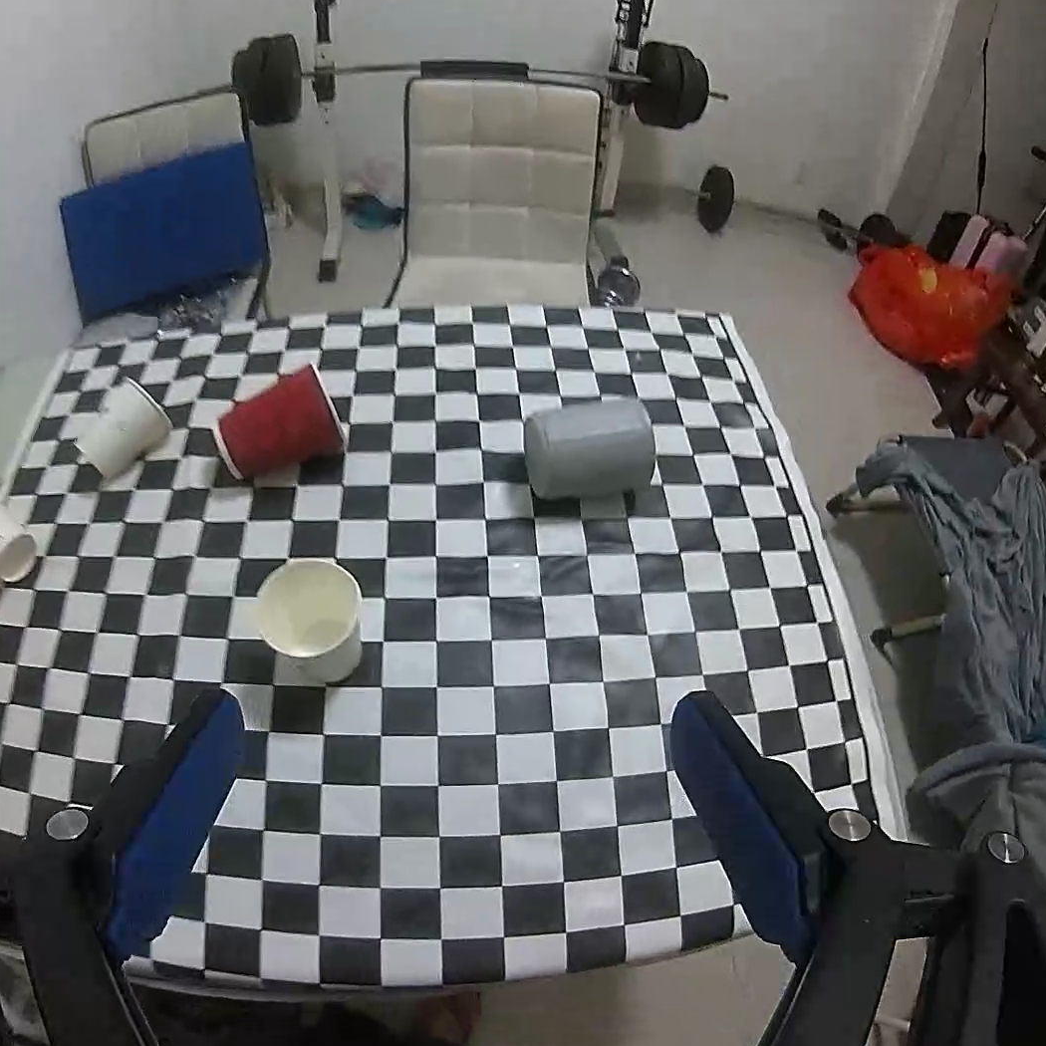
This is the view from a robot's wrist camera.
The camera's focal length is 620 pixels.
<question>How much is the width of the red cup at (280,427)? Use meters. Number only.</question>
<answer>0.072</answer>
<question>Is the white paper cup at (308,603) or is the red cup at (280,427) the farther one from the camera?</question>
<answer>red cup</answer>
